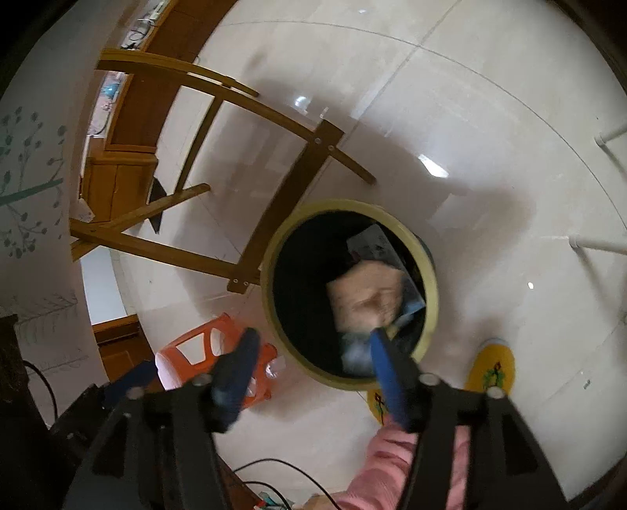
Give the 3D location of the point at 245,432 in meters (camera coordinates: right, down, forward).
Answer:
(-0.343, 0.800, 0.945)

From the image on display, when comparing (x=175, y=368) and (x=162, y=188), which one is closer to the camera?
(x=175, y=368)

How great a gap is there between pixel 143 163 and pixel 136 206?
0.30m

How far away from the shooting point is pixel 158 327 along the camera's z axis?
4.437ft

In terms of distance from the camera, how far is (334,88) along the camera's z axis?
1.537ft

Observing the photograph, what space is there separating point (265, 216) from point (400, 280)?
0.26 m

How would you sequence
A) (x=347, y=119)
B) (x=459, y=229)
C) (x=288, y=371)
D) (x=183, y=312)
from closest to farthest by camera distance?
(x=459, y=229), (x=347, y=119), (x=288, y=371), (x=183, y=312)

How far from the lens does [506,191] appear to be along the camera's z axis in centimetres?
31.9

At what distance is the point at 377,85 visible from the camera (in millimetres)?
412

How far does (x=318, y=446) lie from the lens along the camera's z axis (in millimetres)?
679

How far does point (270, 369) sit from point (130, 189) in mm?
1297

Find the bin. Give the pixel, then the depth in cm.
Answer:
(270,283), 33.6 cm

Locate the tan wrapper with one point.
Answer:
(368, 298)

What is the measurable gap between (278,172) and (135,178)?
1088 millimetres

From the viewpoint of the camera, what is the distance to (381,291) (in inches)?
11.50

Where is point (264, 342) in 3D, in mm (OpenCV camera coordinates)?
(-159, 230, 723)

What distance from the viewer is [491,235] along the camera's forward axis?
351mm

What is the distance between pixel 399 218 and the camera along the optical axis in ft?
1.47

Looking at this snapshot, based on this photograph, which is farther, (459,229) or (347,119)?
(347,119)
